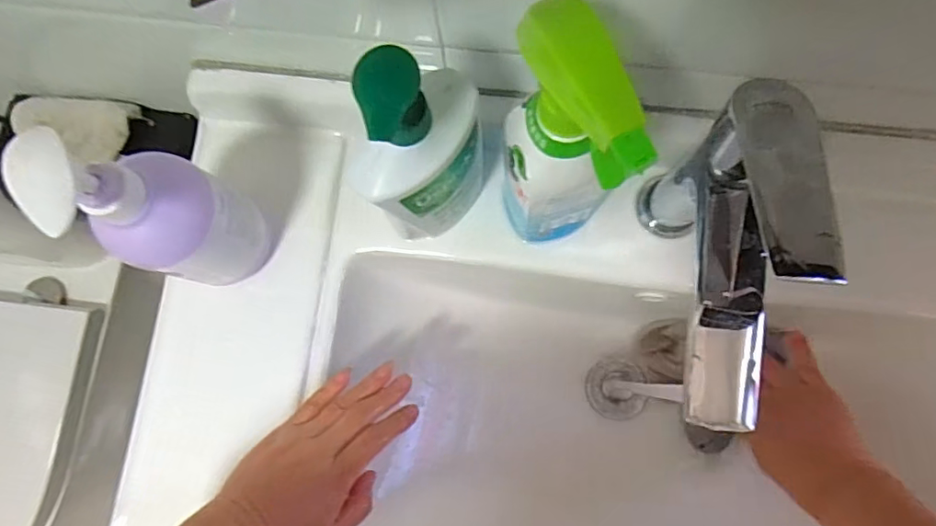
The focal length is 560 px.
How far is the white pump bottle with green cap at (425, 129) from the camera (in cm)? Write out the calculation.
Edge pixels: (404, 48), (404, 237)
True size: about 12.2 cm
Apparent size = 237 - 48 = 189 px
Distance = focal length * true size / apparent size = 560 * 12.2 / 189 = 36.1 cm
